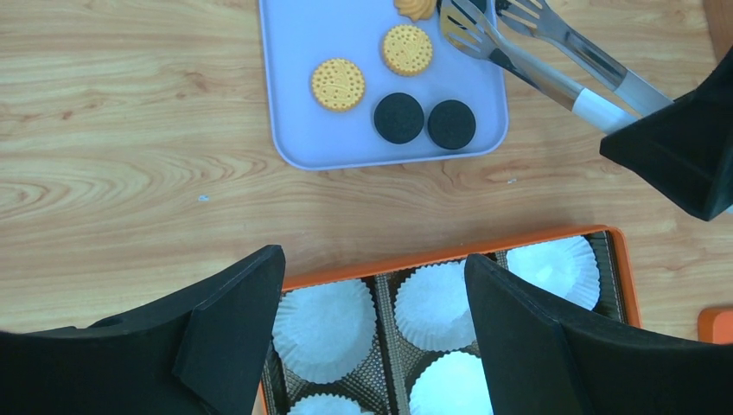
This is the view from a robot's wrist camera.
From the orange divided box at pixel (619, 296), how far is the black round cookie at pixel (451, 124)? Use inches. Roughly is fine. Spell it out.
Eight inches
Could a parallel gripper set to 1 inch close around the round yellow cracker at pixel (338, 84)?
No
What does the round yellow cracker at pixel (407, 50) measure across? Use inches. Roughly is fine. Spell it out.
Two inches
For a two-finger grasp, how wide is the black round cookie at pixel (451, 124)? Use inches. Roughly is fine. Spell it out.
Two inches
